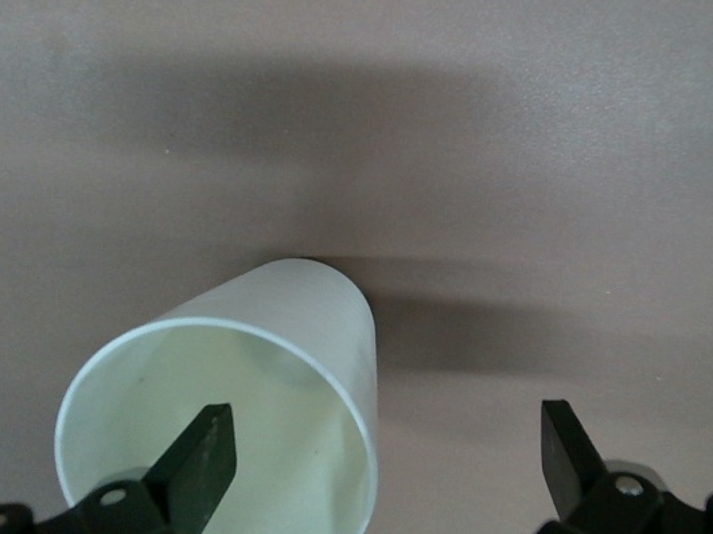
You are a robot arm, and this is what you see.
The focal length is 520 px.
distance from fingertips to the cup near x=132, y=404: 0.073m
